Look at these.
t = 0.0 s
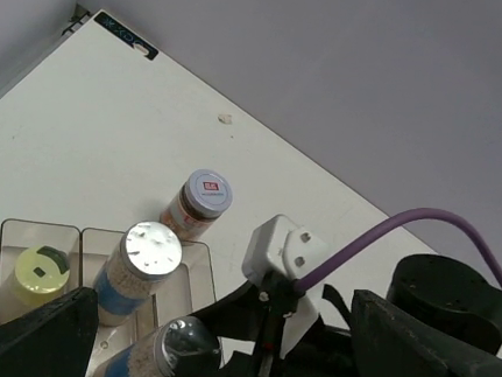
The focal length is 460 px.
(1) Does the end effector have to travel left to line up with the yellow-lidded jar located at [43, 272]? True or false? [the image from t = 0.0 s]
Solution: True.
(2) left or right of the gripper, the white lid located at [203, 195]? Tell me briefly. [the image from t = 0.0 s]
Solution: Pretty sure it's left.
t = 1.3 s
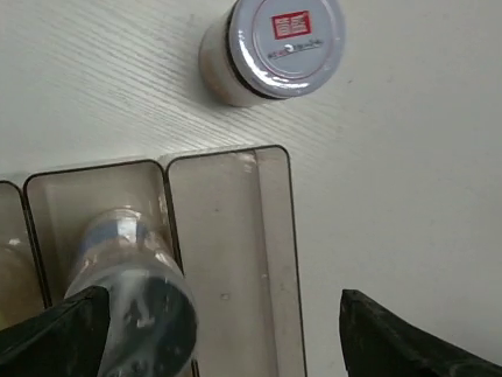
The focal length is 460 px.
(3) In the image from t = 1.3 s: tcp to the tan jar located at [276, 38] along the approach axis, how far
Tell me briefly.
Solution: Estimated 14.8 cm.
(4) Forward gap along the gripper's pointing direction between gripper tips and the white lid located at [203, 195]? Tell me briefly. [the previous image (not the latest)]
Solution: Roughly 32.1 cm ahead of the tips.
